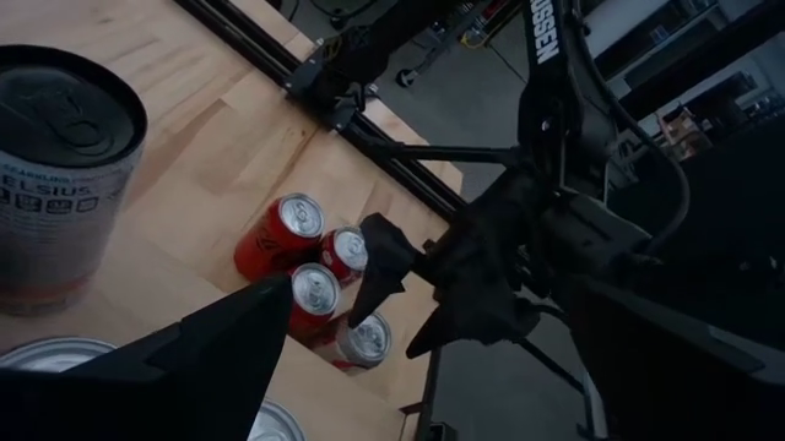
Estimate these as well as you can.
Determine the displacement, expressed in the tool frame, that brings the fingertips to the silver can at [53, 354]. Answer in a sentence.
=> Go 129 mm left, 34 mm down and 16 mm forward.
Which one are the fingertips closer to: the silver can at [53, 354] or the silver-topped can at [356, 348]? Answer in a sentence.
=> The closer one is the silver can.
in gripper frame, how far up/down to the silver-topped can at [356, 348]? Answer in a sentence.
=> Go 187 mm down.
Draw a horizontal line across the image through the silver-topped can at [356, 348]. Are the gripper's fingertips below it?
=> No.
